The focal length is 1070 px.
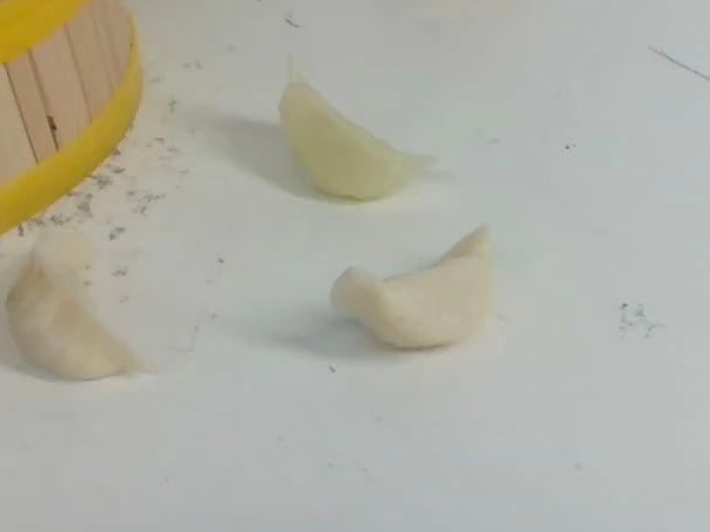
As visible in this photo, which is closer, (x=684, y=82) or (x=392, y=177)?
(x=392, y=177)

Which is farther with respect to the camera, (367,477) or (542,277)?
(542,277)

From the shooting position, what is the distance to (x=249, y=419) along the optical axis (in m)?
0.291

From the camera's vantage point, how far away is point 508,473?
269mm

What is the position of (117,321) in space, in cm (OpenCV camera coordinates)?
(-6.9, 1.7, 32.5)

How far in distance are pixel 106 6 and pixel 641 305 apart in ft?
0.664

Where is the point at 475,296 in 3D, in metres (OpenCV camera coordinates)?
(0.035, 0.009, 0.307)

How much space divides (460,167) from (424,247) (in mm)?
46

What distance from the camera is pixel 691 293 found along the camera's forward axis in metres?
0.318

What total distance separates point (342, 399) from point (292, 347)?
2.6cm

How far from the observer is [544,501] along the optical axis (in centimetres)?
26.2

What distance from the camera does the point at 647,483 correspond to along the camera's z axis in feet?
0.865

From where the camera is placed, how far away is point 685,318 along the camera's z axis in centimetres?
30.9

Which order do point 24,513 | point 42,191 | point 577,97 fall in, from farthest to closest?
point 577,97 > point 42,191 > point 24,513

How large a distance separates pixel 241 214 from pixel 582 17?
18.6 centimetres

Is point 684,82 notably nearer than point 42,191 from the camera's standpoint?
No

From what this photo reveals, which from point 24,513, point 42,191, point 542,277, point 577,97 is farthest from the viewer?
point 577,97

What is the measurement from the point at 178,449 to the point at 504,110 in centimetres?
18.9

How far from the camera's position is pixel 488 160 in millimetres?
378

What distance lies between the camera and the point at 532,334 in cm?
30.9

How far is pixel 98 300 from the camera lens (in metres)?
0.333

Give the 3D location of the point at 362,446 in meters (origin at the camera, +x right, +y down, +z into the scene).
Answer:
(0.002, 0.048, 0.281)

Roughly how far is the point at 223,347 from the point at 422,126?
0.129m
